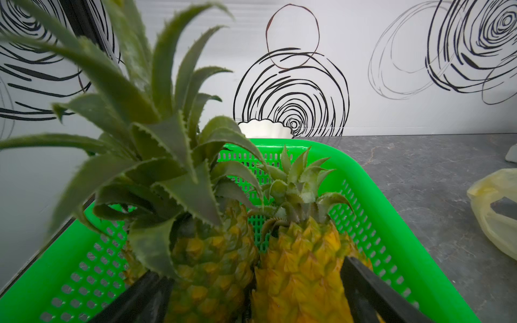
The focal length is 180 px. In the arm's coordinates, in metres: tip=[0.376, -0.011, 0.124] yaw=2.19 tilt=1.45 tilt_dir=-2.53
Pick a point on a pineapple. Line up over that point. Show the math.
Pineapple: pixel (299, 293)
Going straight down, the gripper lands at: (256, 301)
Offset right in the picture: about 0.024 m
Offset up in the picture: about -0.004 m
Picture right, in the arm's axes = (cos(yaw), sin(yaw)) = (cos(2.19), sin(2.19)) = (-0.580, 0.814)
Picture up, in the arm's axes = (-sin(yaw), cos(yaw)) = (-0.814, -0.580)
Move = offset right * picture right + offset up * picture up = 0.024 * (-0.580, 0.814) + (-0.004) * (-0.814, -0.580) = (-0.011, 0.022) m
New position = tip + move = (0.376, -0.011) + (-0.011, 0.022) = (0.365, 0.011) m
Length of the move = sqrt((-0.011)^2 + 0.022^2) = 0.025 m
Lined up already (within 0.02 m)? 0.025 >= 0.02, so no
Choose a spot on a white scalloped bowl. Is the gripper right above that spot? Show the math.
White scalloped bowl: pixel (262, 128)
Going straight down, the gripper lands at: (256, 301)
Offset right in the picture: about 0.018 m
Offset up in the picture: about 0.367 m
Picture right, in the arm's axes = (cos(yaw), sin(yaw)) = (cos(2.19), sin(2.19)) = (-0.580, 0.814)
Picture up, in the arm's axes = (-sin(yaw), cos(yaw)) = (-0.814, -0.580)
Move = offset right * picture right + offset up * picture up = 0.018 * (-0.580, 0.814) + 0.367 * (-0.814, -0.580) = (-0.309, -0.198) m
New position = tip + move = (0.376, -0.011) + (-0.309, -0.198) = (0.067, -0.209) m
Length of the move = sqrt((-0.309)^2 + (-0.198)^2) = 0.367 m
Lined up (within 0.02 m)? 0.367 >= 0.02, so no
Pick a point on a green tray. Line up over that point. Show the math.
Green tray: pixel (72, 281)
Going straight down, the gripper lands at: (256, 301)
Offset right in the picture: about -0.126 m
Offset up in the picture: about 0.010 m
Picture right, in the arm's axes = (cos(yaw), sin(yaw)) = (cos(2.19), sin(2.19)) = (-0.580, 0.814)
Picture up, in the arm's axes = (-sin(yaw), cos(yaw)) = (-0.814, -0.580)
Move = offset right * picture right + offset up * picture up = -0.126 * (-0.580, 0.814) + 0.010 * (-0.814, -0.580) = (0.065, -0.108) m
New position = tip + move = (0.376, -0.011) + (0.065, -0.108) = (0.441, -0.119) m
Length of the move = sqrt(0.065^2 + (-0.108)^2) = 0.126 m
Lined up already (within 0.02 m)? 0.126 >= 0.02, so no
